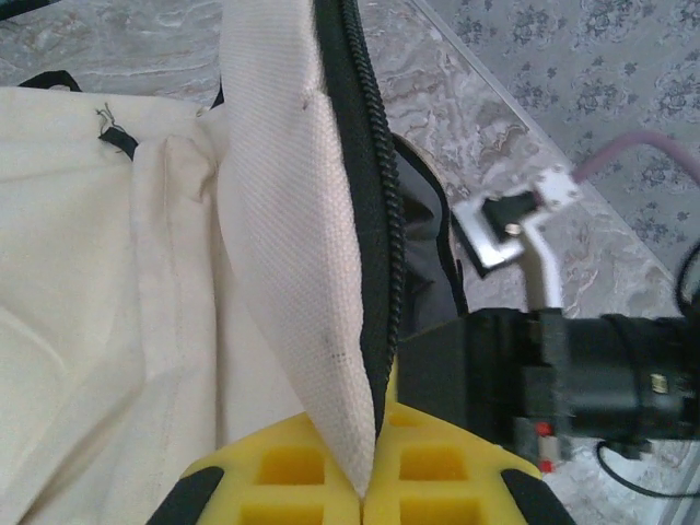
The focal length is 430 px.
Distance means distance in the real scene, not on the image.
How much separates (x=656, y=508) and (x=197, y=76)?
57.5 cm

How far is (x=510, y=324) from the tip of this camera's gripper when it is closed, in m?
0.123

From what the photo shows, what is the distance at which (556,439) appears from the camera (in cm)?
16.7

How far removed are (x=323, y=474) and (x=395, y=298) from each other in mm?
32

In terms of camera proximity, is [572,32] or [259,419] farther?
[572,32]

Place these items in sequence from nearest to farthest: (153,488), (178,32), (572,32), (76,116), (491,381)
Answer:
(491,381)
(153,488)
(76,116)
(178,32)
(572,32)

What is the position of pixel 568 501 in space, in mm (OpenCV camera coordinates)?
(182, 204, 363)

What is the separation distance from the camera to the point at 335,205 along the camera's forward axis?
0.067 metres

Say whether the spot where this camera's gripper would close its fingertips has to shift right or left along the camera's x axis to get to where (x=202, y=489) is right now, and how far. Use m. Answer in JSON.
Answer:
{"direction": "left", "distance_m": 0.022}

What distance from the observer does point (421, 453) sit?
0.071 metres

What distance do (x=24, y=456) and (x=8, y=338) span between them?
7.1 cm

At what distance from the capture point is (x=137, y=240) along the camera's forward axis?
292 mm

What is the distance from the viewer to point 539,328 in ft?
0.571

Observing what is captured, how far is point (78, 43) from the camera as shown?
36.5 cm

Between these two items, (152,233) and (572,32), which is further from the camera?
(572,32)

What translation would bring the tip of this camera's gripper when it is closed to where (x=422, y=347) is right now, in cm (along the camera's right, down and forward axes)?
(3.0, 0.4, 10.8)

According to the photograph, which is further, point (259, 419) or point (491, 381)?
point (259, 419)

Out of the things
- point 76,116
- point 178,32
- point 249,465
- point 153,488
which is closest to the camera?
point 249,465

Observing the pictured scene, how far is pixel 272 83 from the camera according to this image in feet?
0.256

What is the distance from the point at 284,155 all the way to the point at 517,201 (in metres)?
0.160

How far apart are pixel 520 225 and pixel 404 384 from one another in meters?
0.093

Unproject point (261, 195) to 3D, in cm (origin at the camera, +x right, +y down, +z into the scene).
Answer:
(-1.7, -1.3, 8.0)

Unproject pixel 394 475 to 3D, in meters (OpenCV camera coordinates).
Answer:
(0.006, 0.031, 0.062)

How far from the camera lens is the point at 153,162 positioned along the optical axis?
0.307 m

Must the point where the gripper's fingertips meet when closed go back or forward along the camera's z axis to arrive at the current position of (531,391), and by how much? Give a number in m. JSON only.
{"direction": "forward", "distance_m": 0.077}

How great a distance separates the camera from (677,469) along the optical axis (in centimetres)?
40.7

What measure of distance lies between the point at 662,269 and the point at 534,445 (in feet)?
1.397
